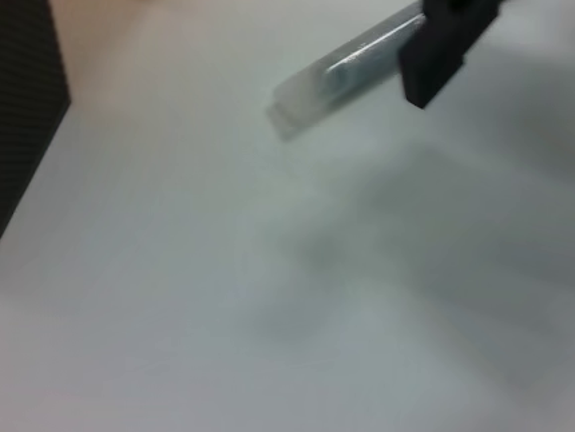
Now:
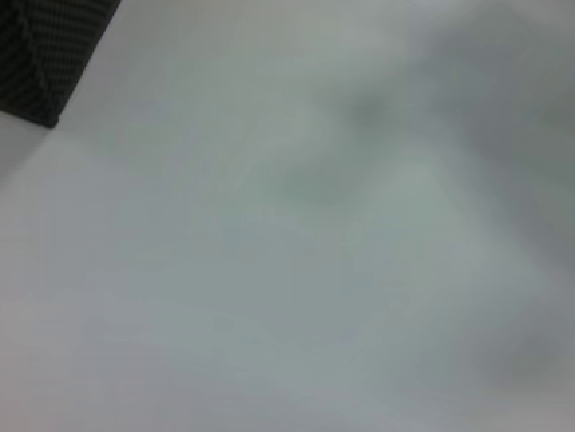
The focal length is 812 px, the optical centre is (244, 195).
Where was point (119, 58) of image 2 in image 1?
[37, 213]
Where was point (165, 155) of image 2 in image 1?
[77, 300]
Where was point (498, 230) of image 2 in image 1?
[376, 351]
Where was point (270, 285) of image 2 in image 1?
[172, 414]
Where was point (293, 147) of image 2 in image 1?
[193, 285]
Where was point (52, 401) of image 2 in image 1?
out of view
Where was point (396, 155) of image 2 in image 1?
[285, 287]
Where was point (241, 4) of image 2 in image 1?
[146, 159]
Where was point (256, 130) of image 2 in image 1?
[159, 271]
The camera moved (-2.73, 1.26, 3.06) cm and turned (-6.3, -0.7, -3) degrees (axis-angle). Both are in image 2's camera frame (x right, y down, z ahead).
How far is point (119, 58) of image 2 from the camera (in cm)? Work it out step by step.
Same point in image 1: (37, 213)
Lens distortion: small
With the camera's turn undone = (37, 213) rotated by (6.3, 0.7, 3) degrees = (48, 113)
Shift in x = 48 − 119 = -71 px
Pixels from centre = 48 − 244 = -196 px
Depth = (focal length × move right − pixels from centre × move ahead) ÷ shift = (812 × (-2.73) − (-196) × 3.06) ÷ (-71) = (-2216.76 − (-599.76)) ÷ (-71) = -1617 ÷ (-71) = 22.8 cm
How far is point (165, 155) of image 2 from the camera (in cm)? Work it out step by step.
Same point in image 1: (77, 300)
Lens distortion: small
With the camera's turn undone = (77, 300) rotated by (6.3, 0.7, 3) degrees = (86, 202)
Shift in x = 86 − 165 = -79 px
Pixels from centre = 86 − 244 = -158 px
Depth = (focal length × move right − pixels from centre × move ahead) ÷ shift = (812 × (-2.73) − (-158) × 3.06) ÷ (-79) = (-2216.76 − (-483.48)) ÷ (-79) = -1733.28 ÷ (-79) = 21.9 cm
